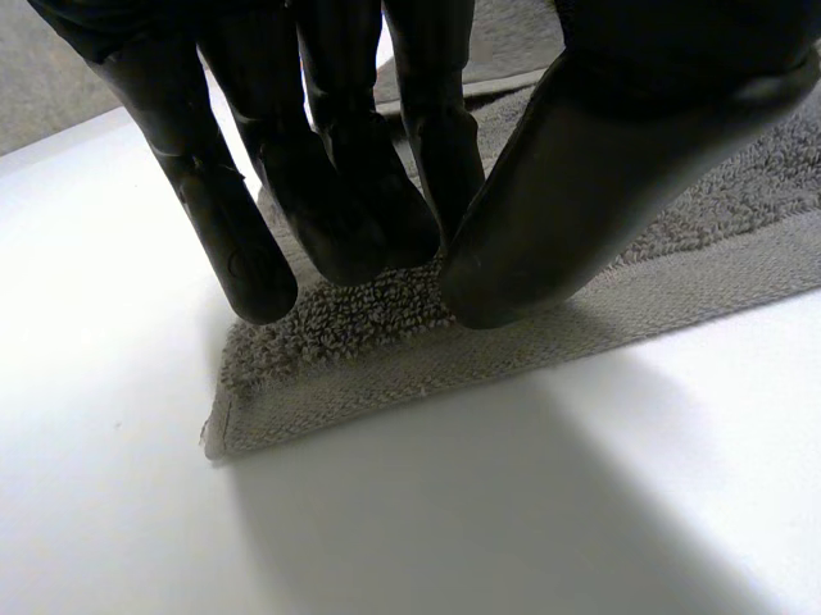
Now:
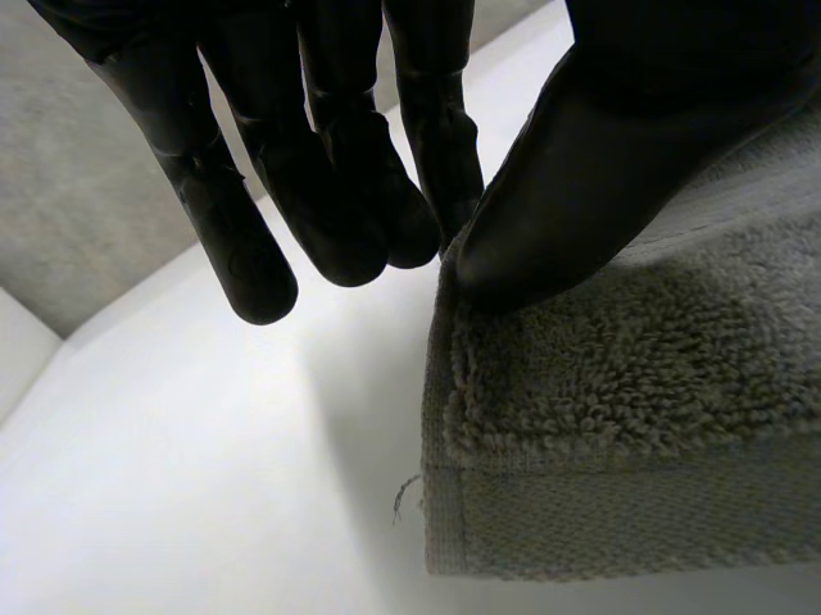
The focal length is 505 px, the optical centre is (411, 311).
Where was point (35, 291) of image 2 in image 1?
out of view
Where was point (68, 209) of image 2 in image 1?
out of view
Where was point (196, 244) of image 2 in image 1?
[34, 143]
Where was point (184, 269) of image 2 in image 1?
[14, 166]
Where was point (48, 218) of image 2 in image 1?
out of view
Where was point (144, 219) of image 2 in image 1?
out of view
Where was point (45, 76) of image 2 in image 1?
out of view
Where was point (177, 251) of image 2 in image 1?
[10, 147]
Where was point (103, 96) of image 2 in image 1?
out of view
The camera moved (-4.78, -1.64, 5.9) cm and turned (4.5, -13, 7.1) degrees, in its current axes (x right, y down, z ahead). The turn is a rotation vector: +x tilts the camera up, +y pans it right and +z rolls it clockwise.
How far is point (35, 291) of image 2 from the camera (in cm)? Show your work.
Match in image 1: out of view, so can't triangulate
Depth ≈ 59.6 cm
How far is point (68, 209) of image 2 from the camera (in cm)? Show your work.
Match in image 1: out of view, so can't triangulate
Depth ≈ 57.5 cm
